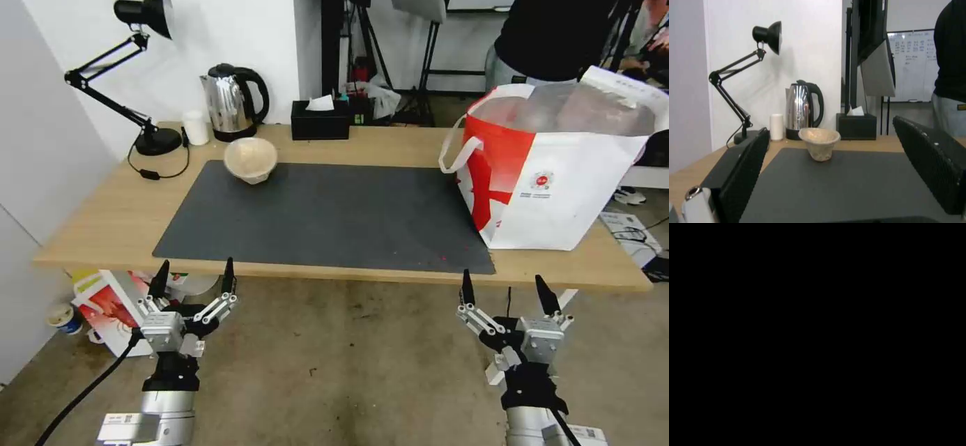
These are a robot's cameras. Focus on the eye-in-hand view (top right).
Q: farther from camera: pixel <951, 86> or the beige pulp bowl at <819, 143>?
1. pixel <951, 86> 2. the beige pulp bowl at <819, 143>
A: 1.
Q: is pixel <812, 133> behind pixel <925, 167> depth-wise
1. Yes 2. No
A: 1.
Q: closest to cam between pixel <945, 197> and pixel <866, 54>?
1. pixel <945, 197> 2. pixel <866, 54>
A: 1.
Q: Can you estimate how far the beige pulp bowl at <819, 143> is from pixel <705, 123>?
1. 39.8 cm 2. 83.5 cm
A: 2.
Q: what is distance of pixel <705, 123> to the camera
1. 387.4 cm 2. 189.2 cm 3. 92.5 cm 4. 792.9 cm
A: 3.
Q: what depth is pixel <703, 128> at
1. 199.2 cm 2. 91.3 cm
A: 2.
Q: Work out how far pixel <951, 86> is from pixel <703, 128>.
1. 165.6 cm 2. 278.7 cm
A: 1.
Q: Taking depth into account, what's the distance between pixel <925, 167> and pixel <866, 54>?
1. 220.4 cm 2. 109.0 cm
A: 2.
